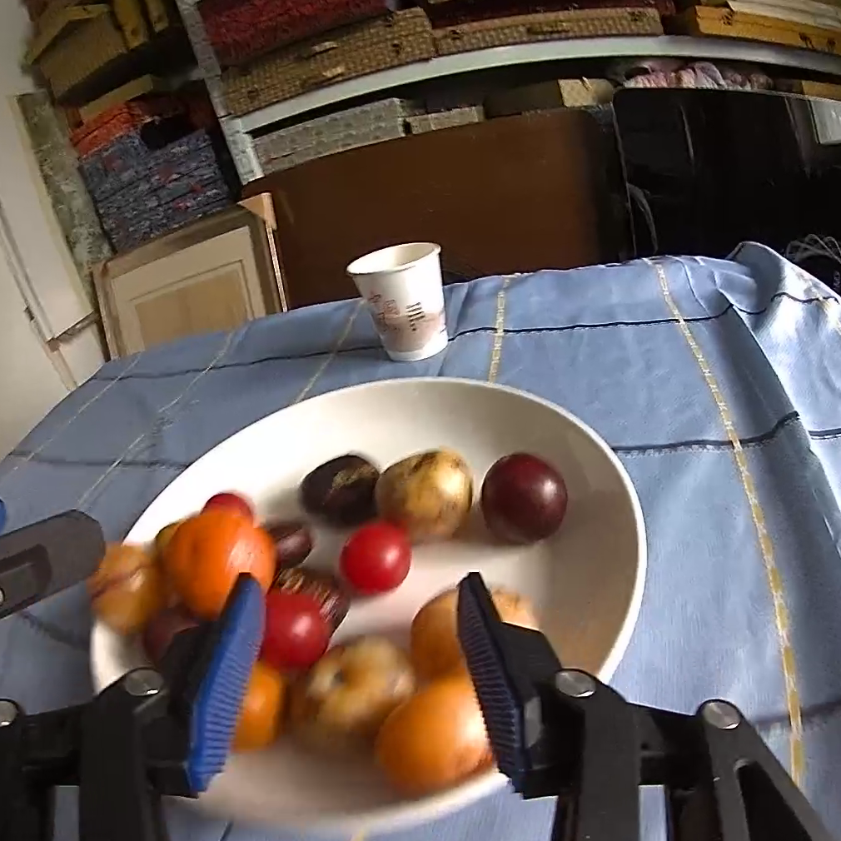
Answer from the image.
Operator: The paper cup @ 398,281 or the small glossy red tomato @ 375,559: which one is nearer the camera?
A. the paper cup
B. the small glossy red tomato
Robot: B
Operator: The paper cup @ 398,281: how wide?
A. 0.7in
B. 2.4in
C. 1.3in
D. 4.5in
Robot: B
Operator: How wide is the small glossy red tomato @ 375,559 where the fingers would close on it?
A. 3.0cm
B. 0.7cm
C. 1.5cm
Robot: A
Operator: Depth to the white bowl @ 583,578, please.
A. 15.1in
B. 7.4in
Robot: B
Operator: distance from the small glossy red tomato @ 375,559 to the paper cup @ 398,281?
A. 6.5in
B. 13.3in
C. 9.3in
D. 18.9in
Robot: C
